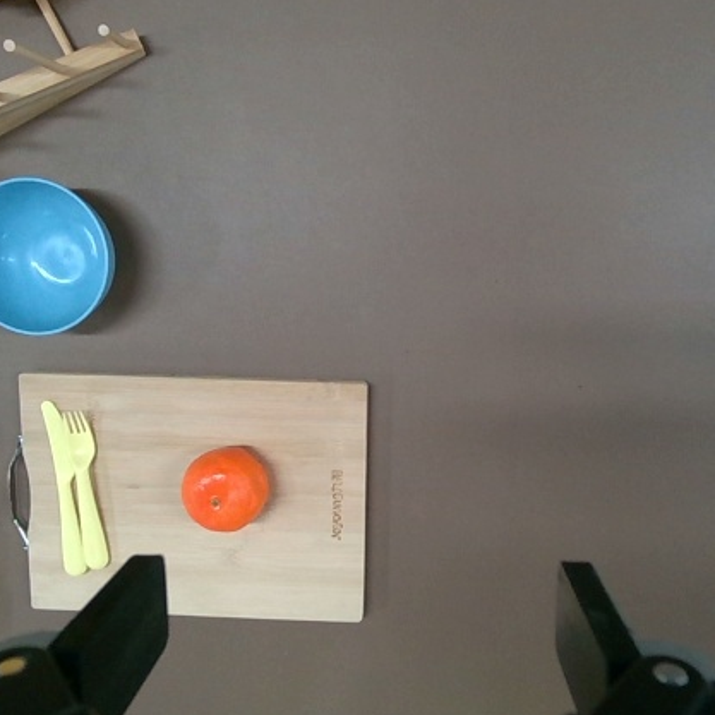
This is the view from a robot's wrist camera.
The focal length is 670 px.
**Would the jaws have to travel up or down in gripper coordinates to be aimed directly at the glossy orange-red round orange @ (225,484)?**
down

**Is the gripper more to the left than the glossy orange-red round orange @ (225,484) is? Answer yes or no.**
no

